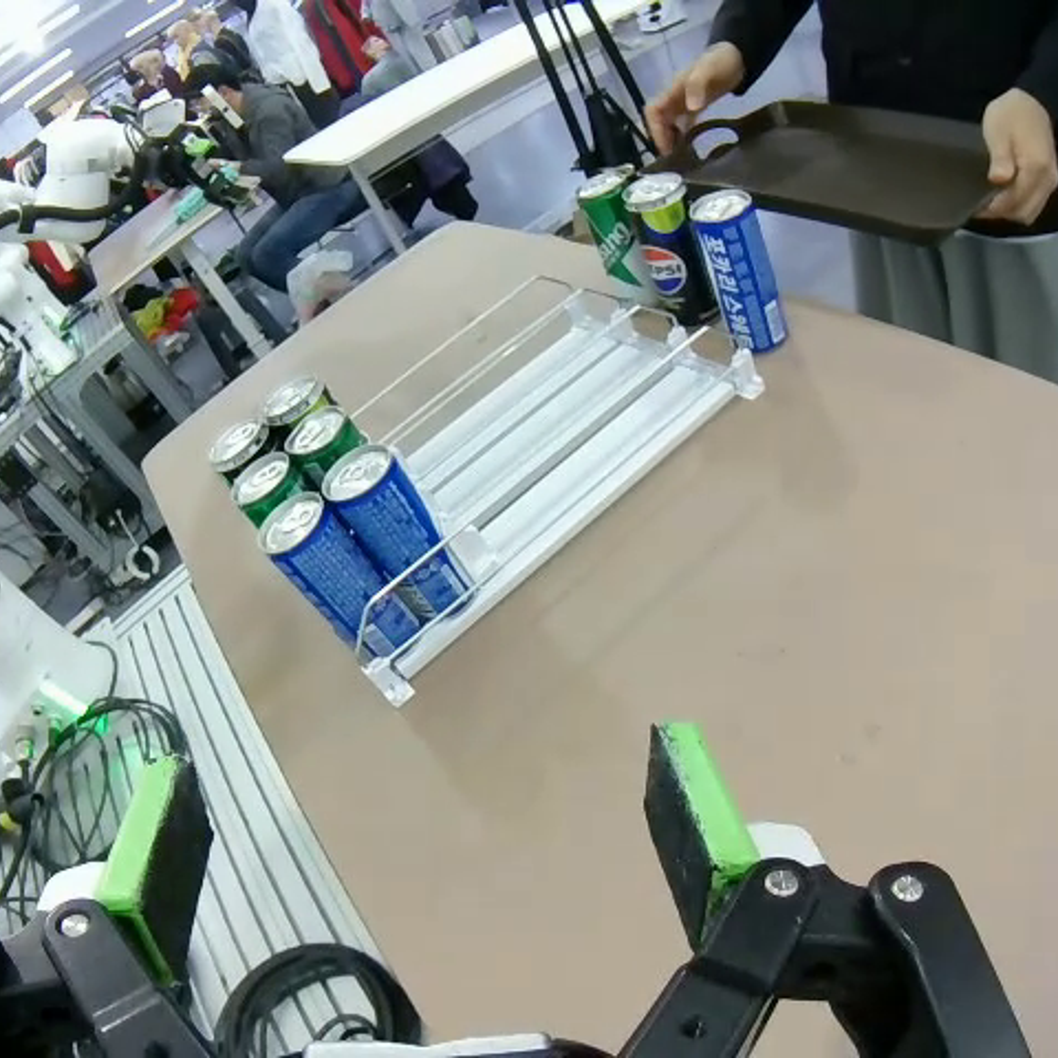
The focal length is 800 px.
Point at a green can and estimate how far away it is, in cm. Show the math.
Position in the image: (325, 435)
Edge pixels: (298, 465), (346, 419)
Span in the image = √((346 - 298)² + (465 - 419)²) = 66 px
True span ≈ 4.7 cm
Depth = focal length × true span / span in the image = 800 × 4.7 / 66 = 57.0 cm
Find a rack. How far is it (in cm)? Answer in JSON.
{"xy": [565, 391], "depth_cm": 70.8}
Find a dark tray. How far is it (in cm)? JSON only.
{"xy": [854, 166], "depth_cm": 64.7}
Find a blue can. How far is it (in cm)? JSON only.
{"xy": [721, 219], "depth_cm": 55.2}
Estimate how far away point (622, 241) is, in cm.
69.0
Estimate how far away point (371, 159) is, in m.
1.88
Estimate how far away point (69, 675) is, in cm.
93.4
